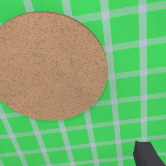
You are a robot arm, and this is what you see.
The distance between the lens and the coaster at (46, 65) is 190 millimeters.
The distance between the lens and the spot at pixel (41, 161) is 261 millimeters.
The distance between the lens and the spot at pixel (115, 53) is 190 millimeters.
